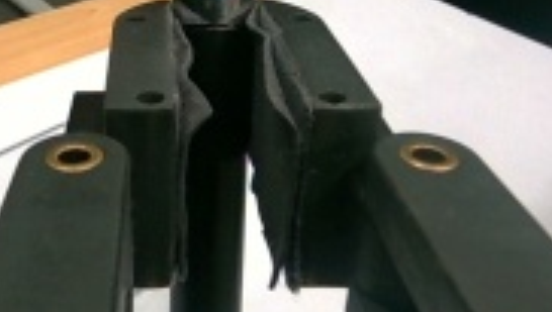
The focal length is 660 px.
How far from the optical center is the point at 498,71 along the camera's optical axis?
0.523 metres

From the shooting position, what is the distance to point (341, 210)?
84 millimetres

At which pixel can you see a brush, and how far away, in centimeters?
[213, 101], 9.4 centimeters

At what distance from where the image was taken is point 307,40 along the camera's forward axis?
0.093 meters

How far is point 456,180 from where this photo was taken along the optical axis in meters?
0.075

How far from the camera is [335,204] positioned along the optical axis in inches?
3.27

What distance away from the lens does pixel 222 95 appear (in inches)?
3.69

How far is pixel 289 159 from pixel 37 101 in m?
0.342

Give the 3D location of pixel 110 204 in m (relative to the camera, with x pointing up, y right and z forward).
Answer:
(-0.005, -0.017, 0.065)

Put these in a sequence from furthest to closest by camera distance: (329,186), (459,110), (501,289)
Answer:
(459,110), (329,186), (501,289)

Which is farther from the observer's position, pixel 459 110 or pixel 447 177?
pixel 459 110

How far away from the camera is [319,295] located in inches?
12.61

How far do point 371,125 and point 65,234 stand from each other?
0.038 metres

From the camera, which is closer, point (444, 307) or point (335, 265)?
point (444, 307)

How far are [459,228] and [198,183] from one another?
40 millimetres

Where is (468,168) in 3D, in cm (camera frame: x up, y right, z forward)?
(-0.1, 2.1, 7.7)

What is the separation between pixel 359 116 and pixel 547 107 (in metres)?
0.450

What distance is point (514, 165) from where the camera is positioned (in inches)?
17.00
